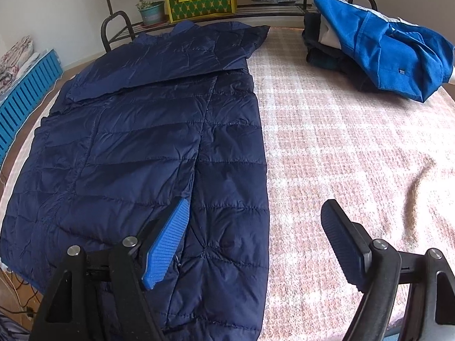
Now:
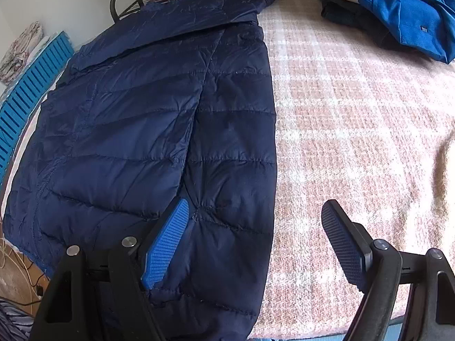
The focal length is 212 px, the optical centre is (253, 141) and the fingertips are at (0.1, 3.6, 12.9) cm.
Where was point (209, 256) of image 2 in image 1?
[218, 286]
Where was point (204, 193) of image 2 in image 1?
[210, 236]
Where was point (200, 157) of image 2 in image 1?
[203, 204]
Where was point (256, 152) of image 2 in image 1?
[252, 201]
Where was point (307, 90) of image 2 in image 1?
[293, 140]
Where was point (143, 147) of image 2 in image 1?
[150, 192]
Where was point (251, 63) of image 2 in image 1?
[243, 115]
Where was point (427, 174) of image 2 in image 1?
[399, 209]
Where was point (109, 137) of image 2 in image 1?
[115, 181]
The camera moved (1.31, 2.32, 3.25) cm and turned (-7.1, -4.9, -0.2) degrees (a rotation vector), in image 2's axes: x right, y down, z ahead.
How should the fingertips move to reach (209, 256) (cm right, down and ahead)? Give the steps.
In image 1: (218, 286)
Lens distortion: too large to triangulate
Depth by eye ≈ 12.5 cm
Right of the camera ≈ -2.9 cm
Down from the camera ≈ 7.7 cm
From the fingertips = (right, down, depth) − fingertips = (-2.9, 7.7, 12.5) − (0.1, 3.6, 12.9) = (-3.0, 4.1, -0.4) cm
Would the fingertips close on that exact spot? no
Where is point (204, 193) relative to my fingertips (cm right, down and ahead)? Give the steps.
In image 1: (210, 236)
Lens distortion: too large to triangulate
Depth by eye ≈ 15.3 cm
Right of the camera ≈ -3.6 cm
Down from the camera ≈ 3.9 cm
From the fingertips = (right, down, depth) − fingertips = (-3.6, 3.9, 15.3) − (0.1, 3.6, 12.9) = (-3.7, 0.3, 2.4) cm
Would the fingertips close on that exact spot? no
